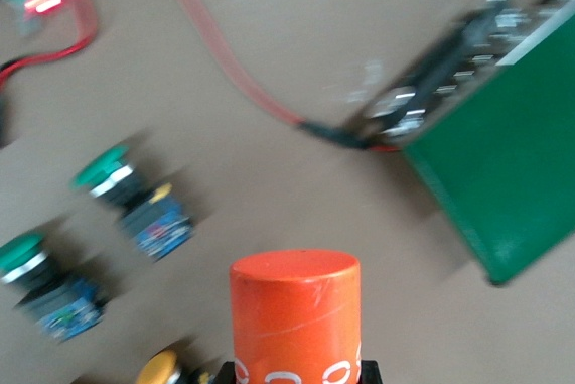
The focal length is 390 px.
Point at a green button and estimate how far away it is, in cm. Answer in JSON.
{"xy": [23, 247], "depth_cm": 26.6}
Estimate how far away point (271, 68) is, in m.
0.28
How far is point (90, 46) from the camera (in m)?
0.25
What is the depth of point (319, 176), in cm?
31.6
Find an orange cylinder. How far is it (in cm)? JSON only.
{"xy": [294, 297], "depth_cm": 11.3}
